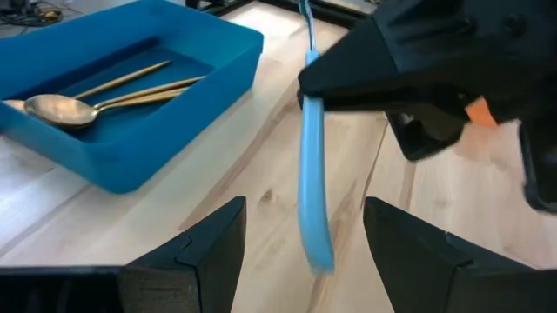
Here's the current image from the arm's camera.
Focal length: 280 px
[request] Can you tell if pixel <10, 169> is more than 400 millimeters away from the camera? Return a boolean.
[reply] false
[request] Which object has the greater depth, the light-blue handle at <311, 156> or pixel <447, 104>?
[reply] pixel <447, 104>
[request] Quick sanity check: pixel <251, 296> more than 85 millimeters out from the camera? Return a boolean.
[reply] true
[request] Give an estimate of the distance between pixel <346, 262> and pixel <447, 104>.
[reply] approximately 150 millimeters
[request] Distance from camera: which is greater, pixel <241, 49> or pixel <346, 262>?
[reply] pixel <241, 49>
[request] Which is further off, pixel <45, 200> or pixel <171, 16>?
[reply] pixel <171, 16>
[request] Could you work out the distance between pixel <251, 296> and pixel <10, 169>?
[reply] approximately 236 millimeters
